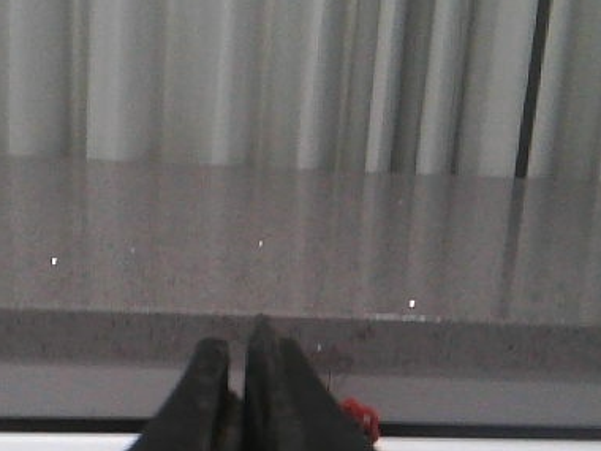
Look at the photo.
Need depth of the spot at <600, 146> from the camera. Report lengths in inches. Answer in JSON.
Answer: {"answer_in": 49.4}
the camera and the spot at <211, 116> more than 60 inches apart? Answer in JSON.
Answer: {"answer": false}
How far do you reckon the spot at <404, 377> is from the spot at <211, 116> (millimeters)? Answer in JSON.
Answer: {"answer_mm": 670}
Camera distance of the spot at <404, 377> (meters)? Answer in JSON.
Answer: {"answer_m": 0.595}
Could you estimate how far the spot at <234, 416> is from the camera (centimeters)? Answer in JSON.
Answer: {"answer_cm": 11.5}
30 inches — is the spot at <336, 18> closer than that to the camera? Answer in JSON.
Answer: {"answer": false}
